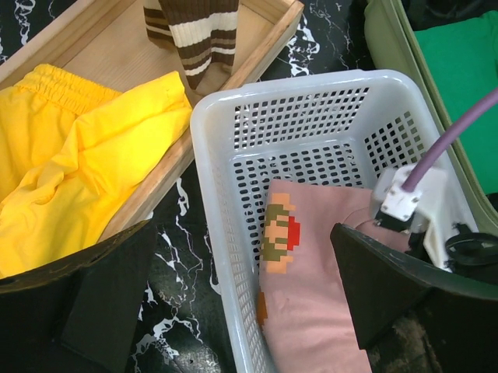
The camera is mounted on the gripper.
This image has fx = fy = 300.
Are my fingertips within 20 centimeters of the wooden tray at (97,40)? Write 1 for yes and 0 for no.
0

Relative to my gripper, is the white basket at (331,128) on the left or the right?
Right

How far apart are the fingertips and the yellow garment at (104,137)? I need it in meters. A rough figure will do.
0.24 meters

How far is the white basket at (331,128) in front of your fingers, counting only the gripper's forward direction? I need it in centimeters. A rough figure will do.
24 centimeters

